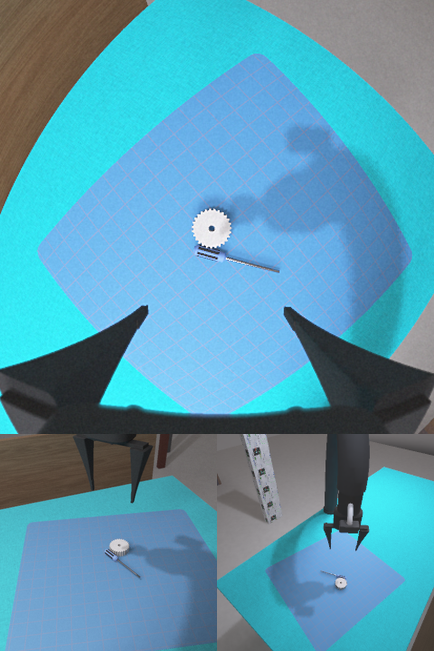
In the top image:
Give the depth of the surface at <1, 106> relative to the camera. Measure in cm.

The camera is 32.7 cm from the surface at <1, 106>.

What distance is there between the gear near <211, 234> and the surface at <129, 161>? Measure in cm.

roughly 14.6 cm

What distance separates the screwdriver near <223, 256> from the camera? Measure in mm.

Roughly 311 mm from the viewpoint.

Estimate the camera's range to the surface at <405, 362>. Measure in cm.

Its depth is about 118.6 cm.

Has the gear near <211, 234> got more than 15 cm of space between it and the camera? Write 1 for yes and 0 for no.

1

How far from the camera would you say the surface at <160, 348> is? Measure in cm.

I'd say 33.0 cm.

